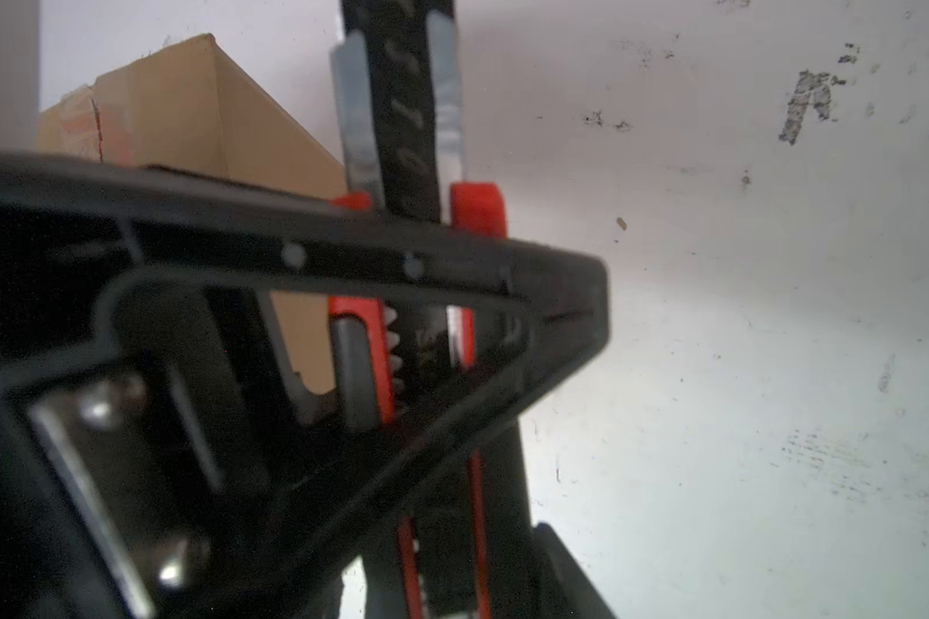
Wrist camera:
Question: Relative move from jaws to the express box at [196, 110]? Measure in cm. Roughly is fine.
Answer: 10 to the left / 9 up / 13 forward

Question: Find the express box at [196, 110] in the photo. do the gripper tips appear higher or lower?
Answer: lower

